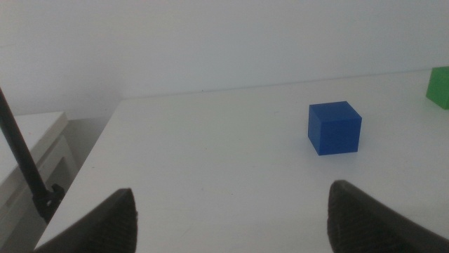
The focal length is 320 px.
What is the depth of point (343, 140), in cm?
39.3
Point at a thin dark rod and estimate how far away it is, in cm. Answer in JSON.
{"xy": [10, 128], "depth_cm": 40.3}
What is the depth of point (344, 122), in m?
0.378
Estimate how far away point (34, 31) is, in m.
0.572
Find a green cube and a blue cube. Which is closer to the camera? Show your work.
Green cube: at (437, 94), depth ≈ 48.9 cm
Blue cube: at (334, 118), depth ≈ 38.2 cm
Compare the depths: 38.2 < 48.9
Answer: blue cube
